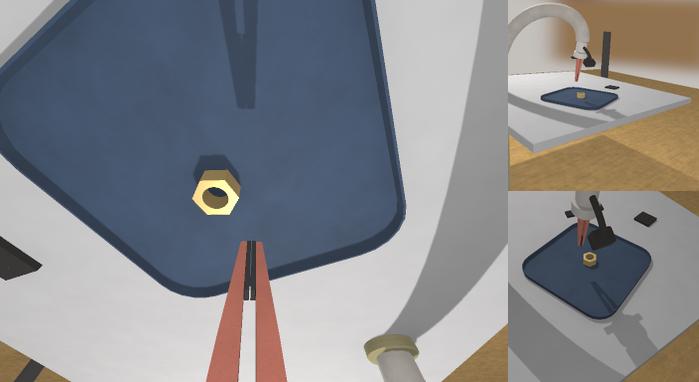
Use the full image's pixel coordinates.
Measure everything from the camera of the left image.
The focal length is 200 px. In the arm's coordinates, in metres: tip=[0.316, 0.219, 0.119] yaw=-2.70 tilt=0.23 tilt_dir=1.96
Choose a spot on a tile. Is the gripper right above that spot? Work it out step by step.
Tile: at (15, 262)
Spot straight below the gripper: (254, 178)
Gap right in the image ≈ -0.317 m
Gap up in the image ≈ -0.139 m
Image right, in the arm's axes = (cos(yaw), sin(yaw)) = (cos(-2.70), sin(-2.70)) = (-0.904, -0.427)
Image up, in the arm's axes = (-sin(yaw), cos(yaw)) = (0.427, -0.904)
Move = gap right · image right + gap up · image up = -0.317 · (-0.904, -0.427) + (-0.139) · (0.427, -0.904) = (0.227, 0.261) m
New position = tip + move = (0.316, 0.219) + (0.227, 0.261) = (0.543, 0.480) m
Distance to move = √(0.227² + 0.261²) = 0.346 m
Lined up (within 0.02 m)? 0.346 ≥ 0.02, so no
